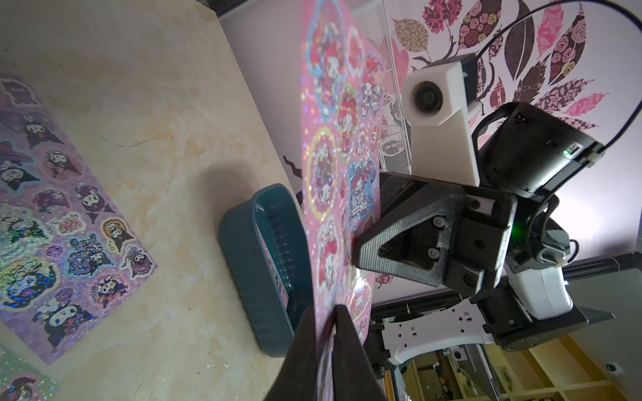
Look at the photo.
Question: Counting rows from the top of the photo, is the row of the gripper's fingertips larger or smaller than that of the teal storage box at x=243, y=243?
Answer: larger

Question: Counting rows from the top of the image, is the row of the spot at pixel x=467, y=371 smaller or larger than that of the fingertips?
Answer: larger

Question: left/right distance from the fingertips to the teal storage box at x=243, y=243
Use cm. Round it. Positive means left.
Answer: 10

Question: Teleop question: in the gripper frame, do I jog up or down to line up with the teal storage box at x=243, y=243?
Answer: down

